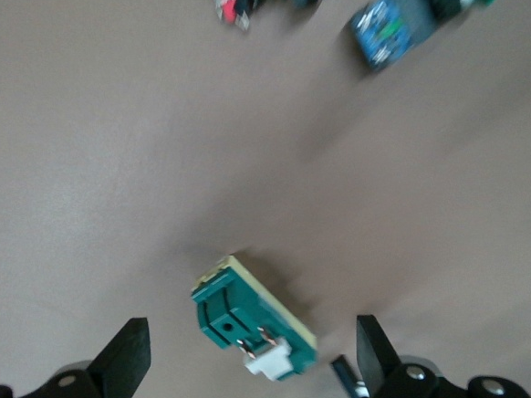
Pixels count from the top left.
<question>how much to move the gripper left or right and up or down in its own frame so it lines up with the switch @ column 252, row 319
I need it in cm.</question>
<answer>The alignment correction needed for the switch @ column 252, row 319 in the gripper frame is 0.7 cm to the left and 4.8 cm down.</answer>
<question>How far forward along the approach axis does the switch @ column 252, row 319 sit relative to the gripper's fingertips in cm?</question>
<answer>Ignoring sideways offset, the switch @ column 252, row 319 is ahead of the fingertips along the gripper's axis by 10.2 cm.</answer>
